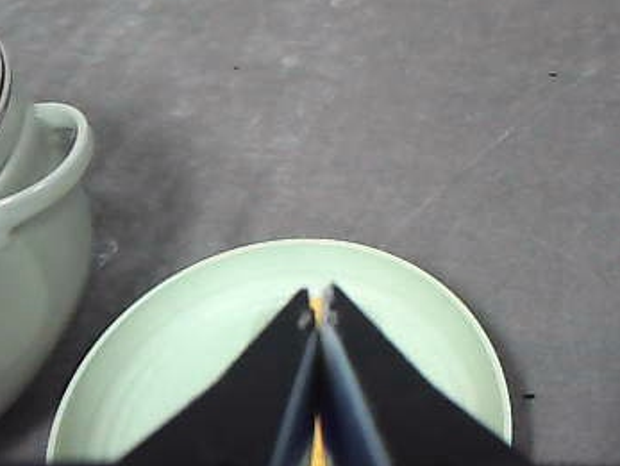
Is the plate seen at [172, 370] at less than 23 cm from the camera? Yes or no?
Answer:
No
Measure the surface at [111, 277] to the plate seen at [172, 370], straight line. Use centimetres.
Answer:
8 cm or so.
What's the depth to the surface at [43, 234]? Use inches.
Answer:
Maybe 15 in.
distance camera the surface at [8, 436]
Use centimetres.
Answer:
40 cm.
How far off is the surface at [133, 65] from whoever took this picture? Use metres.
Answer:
0.61 m or so.
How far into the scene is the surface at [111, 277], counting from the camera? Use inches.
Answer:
Depth: 18 in.
